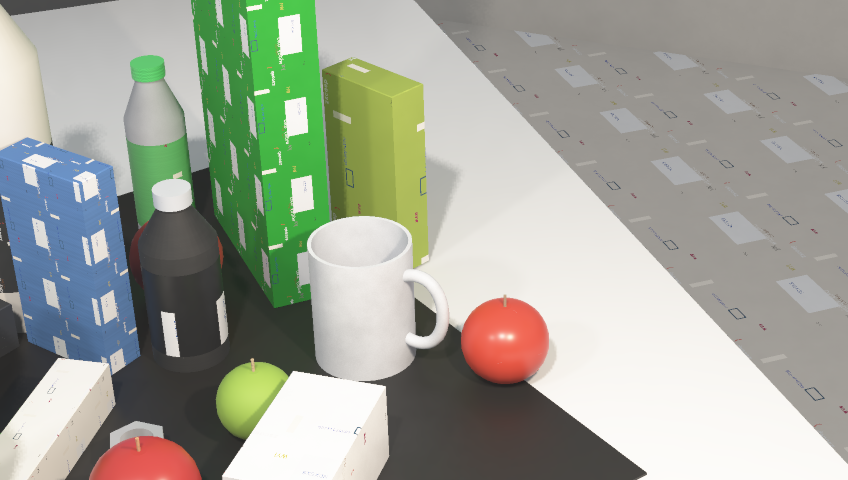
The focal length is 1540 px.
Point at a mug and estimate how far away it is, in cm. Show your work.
Pixel: (368, 298)
Endpoints: (373, 217), (385, 377)
Apparent size = √((385 − 373)² + (377 − 217)²) = 160 px
Physical size ≈ 12.9 cm
Distance from the camera = focal length × physical size / apparent size = 1540 × 12.9 / 160 = 124.2 cm
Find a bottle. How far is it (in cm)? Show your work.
Pixel: (154, 134)
Endpoints: (127, 143), (186, 136)
Apparent size = √((186 − 127)² + (143 − 136)²) = 59 px
Physical size ≈ 5.2 cm
Distance from the camera = focal length × physical size / apparent size = 1540 × 5.2 / 59 = 135.7 cm
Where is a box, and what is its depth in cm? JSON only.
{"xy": [377, 147], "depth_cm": 131.2}
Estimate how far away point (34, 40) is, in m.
1.86
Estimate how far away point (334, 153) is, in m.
1.36
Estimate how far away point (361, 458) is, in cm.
107.4
